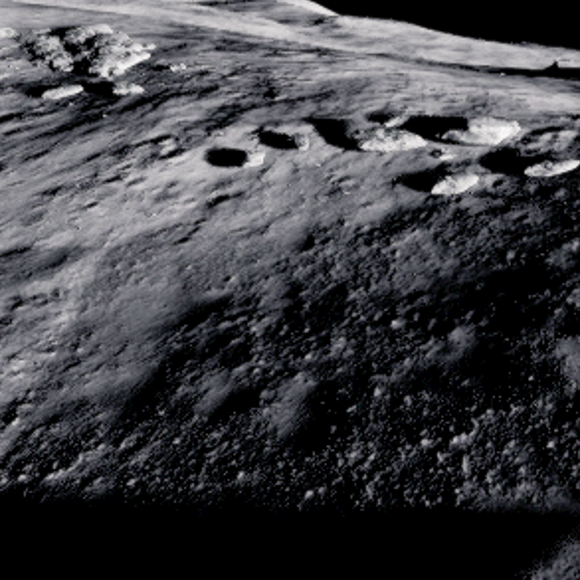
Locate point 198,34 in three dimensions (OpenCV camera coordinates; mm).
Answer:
(-3841, -10788, 25205)

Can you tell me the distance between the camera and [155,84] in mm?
17220

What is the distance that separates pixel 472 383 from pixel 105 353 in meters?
4.71

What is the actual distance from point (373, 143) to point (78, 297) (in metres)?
6.98

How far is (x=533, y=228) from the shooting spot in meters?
10.6

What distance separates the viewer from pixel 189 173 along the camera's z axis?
508 inches

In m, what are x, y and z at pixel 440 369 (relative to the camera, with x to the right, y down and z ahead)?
(1.79, 0.89, 7.99)

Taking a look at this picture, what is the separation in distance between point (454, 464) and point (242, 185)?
24.3 ft

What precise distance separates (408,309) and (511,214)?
11.1ft

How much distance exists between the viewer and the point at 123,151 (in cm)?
1358

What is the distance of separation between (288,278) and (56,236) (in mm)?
4570

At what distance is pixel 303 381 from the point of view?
801cm

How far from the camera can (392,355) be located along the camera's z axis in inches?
326

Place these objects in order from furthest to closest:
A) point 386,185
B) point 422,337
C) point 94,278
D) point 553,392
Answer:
point 386,185 > point 94,278 > point 422,337 > point 553,392

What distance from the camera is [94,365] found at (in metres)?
8.54

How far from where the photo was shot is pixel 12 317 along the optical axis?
9315mm

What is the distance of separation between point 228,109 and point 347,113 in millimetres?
3036

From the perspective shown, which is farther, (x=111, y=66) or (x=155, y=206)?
(x=111, y=66)

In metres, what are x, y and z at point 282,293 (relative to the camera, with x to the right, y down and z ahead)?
(-0.13, 0.01, 9.60)

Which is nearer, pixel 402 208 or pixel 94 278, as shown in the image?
pixel 94 278

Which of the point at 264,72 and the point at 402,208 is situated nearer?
the point at 402,208

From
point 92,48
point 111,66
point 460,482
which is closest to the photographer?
point 460,482

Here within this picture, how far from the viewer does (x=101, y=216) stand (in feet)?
38.8
